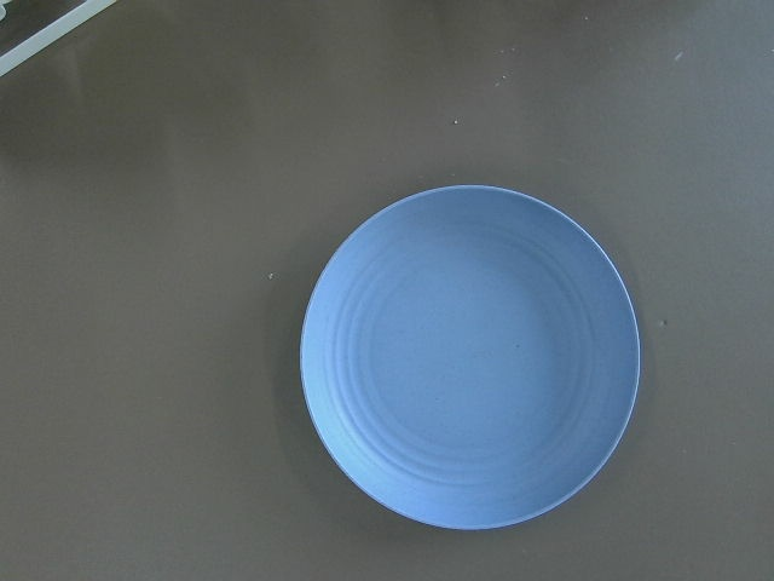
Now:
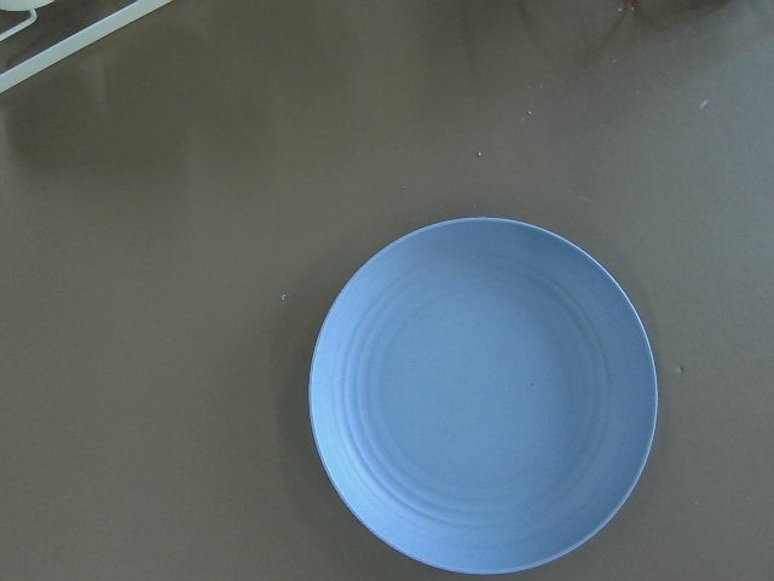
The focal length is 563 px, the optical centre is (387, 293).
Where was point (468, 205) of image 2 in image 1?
[447, 173]
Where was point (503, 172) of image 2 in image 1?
[480, 138]
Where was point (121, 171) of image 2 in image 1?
[102, 161]
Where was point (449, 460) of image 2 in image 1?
[441, 423]
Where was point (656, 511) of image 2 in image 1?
[644, 460]
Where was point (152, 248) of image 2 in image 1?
[139, 236]
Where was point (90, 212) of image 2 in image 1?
[75, 204]
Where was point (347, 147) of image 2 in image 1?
[324, 123]
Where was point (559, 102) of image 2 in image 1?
[532, 64]
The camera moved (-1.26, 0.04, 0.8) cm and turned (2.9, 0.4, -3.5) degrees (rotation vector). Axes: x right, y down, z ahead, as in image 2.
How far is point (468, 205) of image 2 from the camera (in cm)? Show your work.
Match in image 1: (447, 173)
Lens distortion: small
Without the rotation = (447, 173) rotated by (-2.9, -0.4, 3.5) degrees = (449, 206)
Parallax in x = 449 - 468 = -19 px
Pixels from centre = 449 - 387 = 62 px
Depth = (focal length * move right - pixels from centre * move ahead) / parallax = (563 * (-1.26) - 62 * 0.8) / (-19) = (-709.38 - 49.6) / (-19) = -758.98 / (-19) = 39.9 cm
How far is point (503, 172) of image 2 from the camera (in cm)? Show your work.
Match in image 1: (480, 138)
Lens distortion: small
Without the rotation = (480, 138) rotated by (-2.9, -0.4, 3.5) degrees = (483, 174)
Parallax in x = 483 - 503 = -20 px
Pixels from centre = 483 - 387 = 96 px
Depth = (focal length * move right - pixels from centre * move ahead) / parallax = (563 * (-1.26) - 96 * 0.8) / (-20) = (-709.38 - 76.8) / (-20) = -786.18 / (-20) = 39.3 cm
